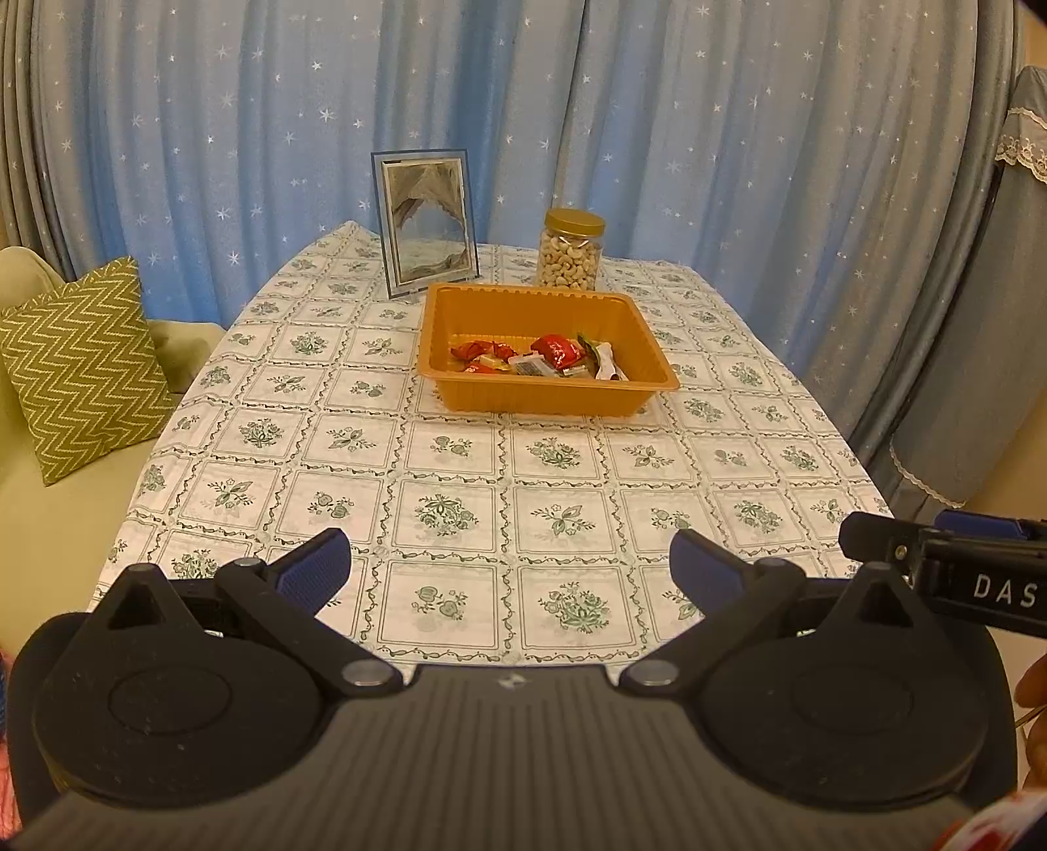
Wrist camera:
- How wide must the gripper open to fit around the orange plastic tray at <458, 386>?
- Approximately 274 mm
- Estimate, in the real 3D scene, the distance from the floral tablecloth at <458, 491> to the orange plastic tray at <458, 386>.
- Approximately 112 mm
- I want to know how far the orange plastic tray at <458, 386> is from the camera.
- Approximately 491 mm
- what is distance of the floral tablecloth at <458, 491> to the camera
- Approximately 435 mm
